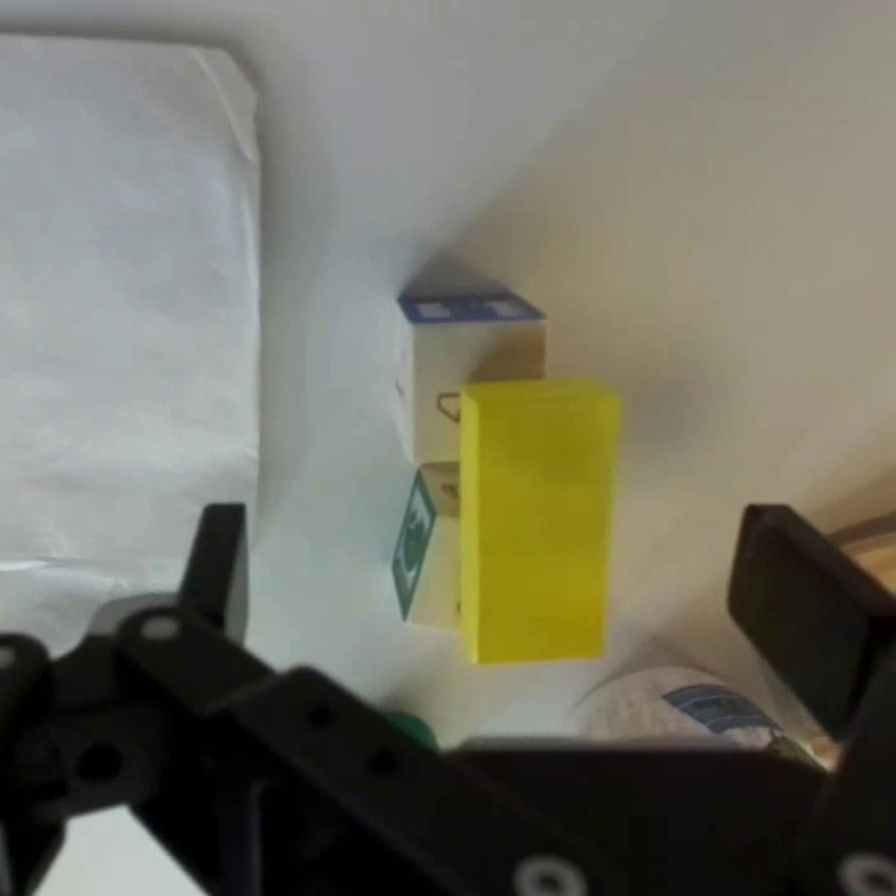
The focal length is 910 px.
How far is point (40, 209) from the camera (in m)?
0.202
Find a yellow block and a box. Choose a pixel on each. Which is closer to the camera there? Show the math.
Yellow block: at (539, 424), depth ≈ 17.2 cm
Box: at (428, 527), depth ≈ 20.4 cm
Depths: 17.2 < 20.4
Answer: yellow block
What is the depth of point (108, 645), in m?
0.118
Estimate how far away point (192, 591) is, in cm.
12.6
